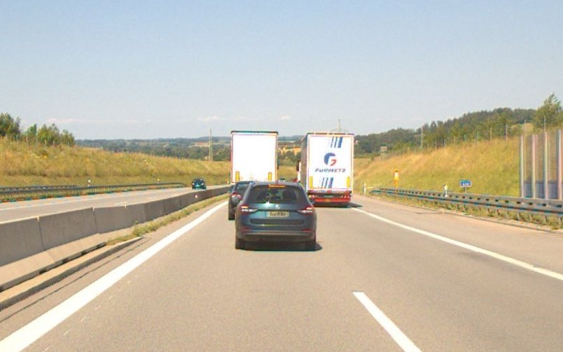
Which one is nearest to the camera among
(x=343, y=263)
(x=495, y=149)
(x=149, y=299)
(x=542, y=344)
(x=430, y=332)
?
(x=542, y=344)

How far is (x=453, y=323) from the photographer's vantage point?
12131 millimetres

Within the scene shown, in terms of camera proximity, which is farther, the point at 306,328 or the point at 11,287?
the point at 11,287

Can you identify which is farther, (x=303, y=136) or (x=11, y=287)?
(x=303, y=136)

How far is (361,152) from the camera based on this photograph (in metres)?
60.6

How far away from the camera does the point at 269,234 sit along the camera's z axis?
2260cm

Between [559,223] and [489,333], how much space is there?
80.0ft

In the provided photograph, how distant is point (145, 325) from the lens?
11600mm

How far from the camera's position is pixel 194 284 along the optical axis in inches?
632

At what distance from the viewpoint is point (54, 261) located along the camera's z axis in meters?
17.9

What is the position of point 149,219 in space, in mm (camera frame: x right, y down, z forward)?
(-4008, 1270, 34155)

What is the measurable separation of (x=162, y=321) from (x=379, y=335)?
237 cm

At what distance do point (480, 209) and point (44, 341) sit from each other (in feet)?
135

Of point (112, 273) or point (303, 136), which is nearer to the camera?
point (112, 273)

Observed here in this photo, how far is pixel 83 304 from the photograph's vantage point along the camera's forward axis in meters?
13.6

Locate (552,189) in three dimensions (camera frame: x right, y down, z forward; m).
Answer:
(10.29, 0.49, 42.69)

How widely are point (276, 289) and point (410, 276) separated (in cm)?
331

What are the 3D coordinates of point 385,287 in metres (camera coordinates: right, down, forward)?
(1.50, 1.53, 16.21)

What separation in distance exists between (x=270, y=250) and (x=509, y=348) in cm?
1388

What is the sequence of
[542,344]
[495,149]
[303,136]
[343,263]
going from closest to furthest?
[542,344] < [343,263] < [303,136] < [495,149]

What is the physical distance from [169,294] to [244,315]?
7.81ft

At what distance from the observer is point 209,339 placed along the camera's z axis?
10707 mm

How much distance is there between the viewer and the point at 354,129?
6090 centimetres
